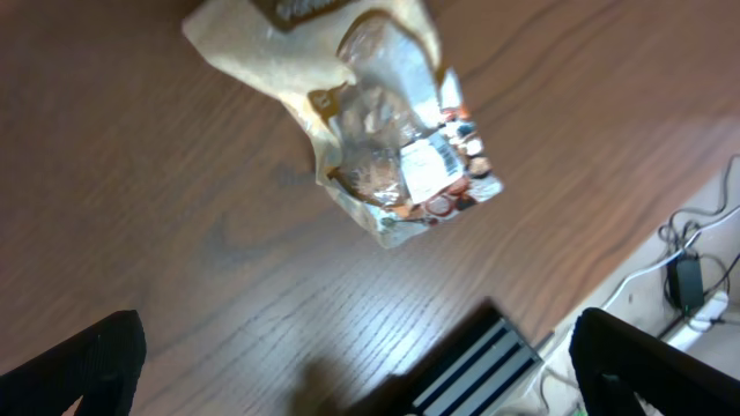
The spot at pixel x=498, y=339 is two centimetres above the work surface.
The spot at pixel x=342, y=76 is four centimetres above the work surface.
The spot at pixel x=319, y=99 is two centimetres above the work surface.
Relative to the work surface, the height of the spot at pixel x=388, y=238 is four centimetres.
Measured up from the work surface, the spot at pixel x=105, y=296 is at zero centimetres.
